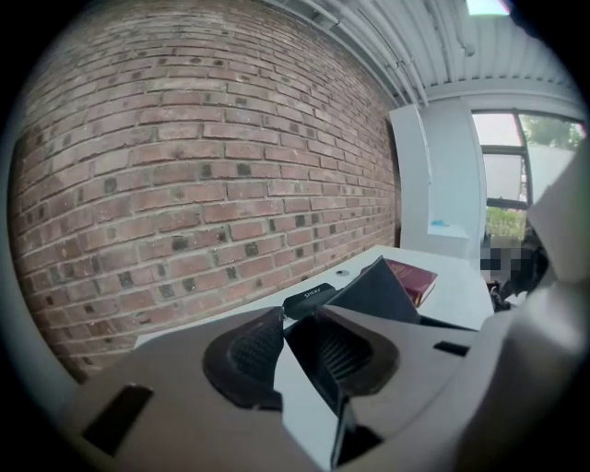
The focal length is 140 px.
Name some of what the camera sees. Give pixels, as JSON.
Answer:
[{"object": "dark lid", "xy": [373, 292]}]

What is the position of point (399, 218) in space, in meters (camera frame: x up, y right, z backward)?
(0.183, 1.098, -1.270)

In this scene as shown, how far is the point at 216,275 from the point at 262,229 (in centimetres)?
19.2

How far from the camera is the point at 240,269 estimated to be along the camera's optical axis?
39.2 centimetres

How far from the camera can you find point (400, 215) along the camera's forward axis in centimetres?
127.4

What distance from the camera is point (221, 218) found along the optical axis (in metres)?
0.35

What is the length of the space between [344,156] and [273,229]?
20.61 inches

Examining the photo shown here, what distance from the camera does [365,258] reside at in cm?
67.1

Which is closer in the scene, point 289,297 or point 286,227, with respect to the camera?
point 289,297

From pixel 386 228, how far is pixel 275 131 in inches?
42.49

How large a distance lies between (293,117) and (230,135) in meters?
0.26

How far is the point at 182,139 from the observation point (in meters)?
0.25

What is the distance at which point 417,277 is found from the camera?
0.34 metres

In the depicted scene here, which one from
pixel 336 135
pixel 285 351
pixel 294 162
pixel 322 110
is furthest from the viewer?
pixel 336 135

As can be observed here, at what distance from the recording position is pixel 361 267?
1.887 ft

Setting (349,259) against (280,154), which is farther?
(349,259)

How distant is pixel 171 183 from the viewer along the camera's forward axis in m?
0.26

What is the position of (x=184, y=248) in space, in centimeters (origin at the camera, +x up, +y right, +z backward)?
(-3.2, -28.4, -29.8)
